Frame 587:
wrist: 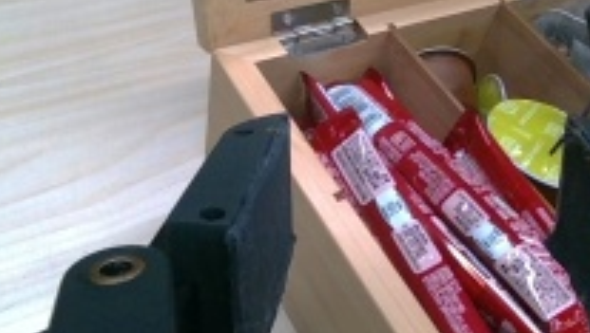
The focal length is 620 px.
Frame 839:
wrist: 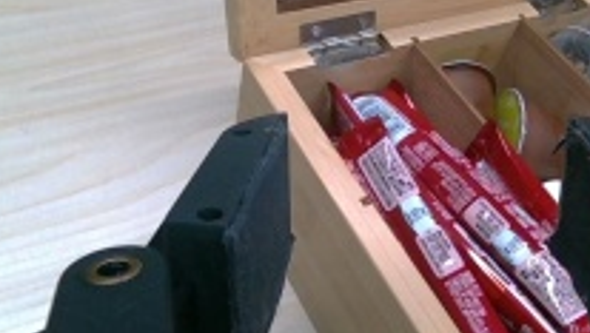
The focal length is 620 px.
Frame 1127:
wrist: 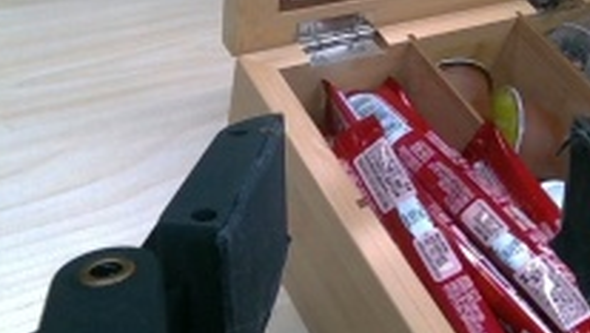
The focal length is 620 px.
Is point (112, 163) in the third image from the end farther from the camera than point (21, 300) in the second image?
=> yes
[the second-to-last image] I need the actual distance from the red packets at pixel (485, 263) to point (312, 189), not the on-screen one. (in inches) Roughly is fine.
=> 3 inches
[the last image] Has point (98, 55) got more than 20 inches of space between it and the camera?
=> no
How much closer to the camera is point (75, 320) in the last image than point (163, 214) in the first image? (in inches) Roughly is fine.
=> 8 inches
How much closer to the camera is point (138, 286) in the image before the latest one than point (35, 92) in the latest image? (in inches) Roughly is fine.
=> 10 inches
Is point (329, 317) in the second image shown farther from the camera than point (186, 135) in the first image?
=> no
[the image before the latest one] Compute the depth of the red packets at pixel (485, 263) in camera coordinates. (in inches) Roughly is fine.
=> 8 inches
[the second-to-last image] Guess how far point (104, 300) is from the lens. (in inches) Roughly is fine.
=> 3 inches
